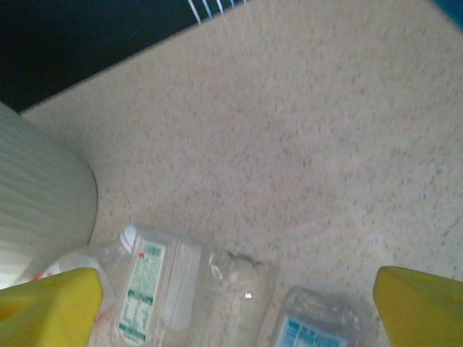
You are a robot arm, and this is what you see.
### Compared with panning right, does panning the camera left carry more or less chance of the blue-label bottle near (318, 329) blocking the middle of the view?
less

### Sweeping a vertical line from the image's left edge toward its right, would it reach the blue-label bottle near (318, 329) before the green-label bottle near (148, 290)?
no

